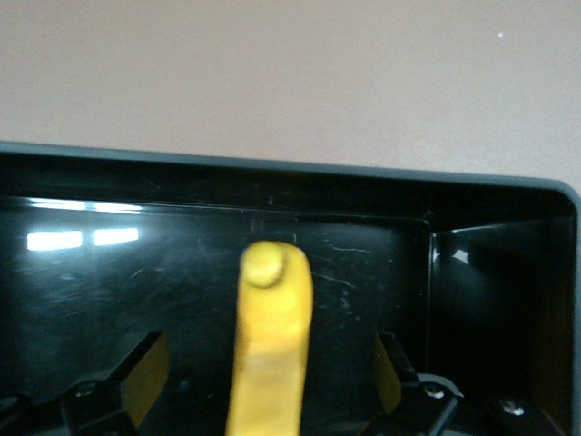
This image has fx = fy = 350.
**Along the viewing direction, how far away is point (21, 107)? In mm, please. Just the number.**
208

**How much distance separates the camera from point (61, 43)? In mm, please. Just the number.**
212

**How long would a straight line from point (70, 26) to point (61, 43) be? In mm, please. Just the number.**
12

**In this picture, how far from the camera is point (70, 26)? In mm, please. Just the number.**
213

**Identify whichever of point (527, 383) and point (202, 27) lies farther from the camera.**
point (202, 27)

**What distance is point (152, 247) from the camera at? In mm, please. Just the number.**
212

